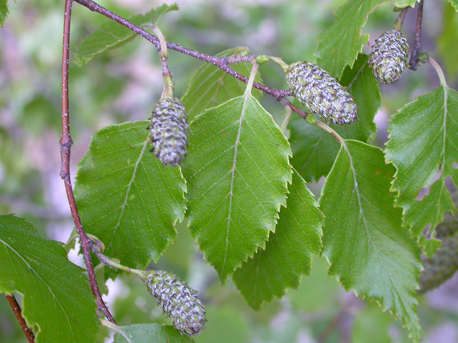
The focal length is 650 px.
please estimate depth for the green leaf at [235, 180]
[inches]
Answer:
8.2 in
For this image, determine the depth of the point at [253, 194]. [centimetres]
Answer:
20.7 cm
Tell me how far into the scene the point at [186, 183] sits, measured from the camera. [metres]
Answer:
0.204 m
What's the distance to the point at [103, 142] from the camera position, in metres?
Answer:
0.211 m
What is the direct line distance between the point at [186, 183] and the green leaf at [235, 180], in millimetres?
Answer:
16 mm
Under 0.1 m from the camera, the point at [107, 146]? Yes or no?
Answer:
no
